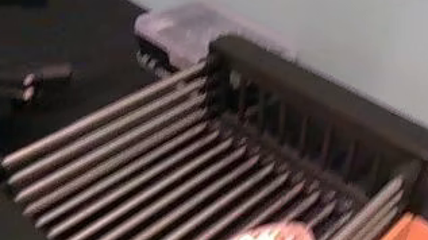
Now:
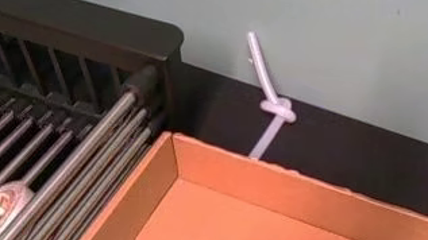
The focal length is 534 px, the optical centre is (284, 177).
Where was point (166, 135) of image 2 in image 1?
[409, 217]
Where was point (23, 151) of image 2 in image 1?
[279, 200]
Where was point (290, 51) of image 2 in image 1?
out of view
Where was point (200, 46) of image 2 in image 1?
hidden
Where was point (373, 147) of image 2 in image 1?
out of view
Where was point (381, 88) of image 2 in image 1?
out of view
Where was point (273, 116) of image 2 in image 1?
out of view
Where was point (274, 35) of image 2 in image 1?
out of view
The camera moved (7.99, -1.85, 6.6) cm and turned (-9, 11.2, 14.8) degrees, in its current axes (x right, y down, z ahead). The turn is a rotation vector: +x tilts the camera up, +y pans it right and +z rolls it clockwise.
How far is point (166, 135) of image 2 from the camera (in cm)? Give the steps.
Same point in image 1: (409, 217)
Lens distortion: small
With the camera's turn undone = (409, 217) rotated by (9, -11.2, -14.8) degrees = (299, 114)
Disparity in x = 299 − 166 = 133 px
Pixels from centre = 299 − 284 = 15 px
Depth = (focal length × move right − pixels from centre × move ahead) / disparity = (534 × 7.99 − 15 × 6.6) / 133 = (4266.66 − 99) / 133 = 4167.66 / 133 = 31.3 cm
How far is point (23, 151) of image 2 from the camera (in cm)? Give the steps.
Same point in image 1: (279, 200)
Lens distortion: small
With the camera's turn undone = (279, 200) rotated by (9, -11.2, -14.8) degrees = (169, 130)
Disparity in x = 169 − 23 = 146 px
Pixels from centre = 169 − 284 = -115 px
Depth = (focal length × move right − pixels from centre × move ahead) / disparity = (534 × 7.99 − (-115) × 6.6) / 146 = (4266.66 − (-759)) / 146 = 5025.66 / 146 = 34.4 cm
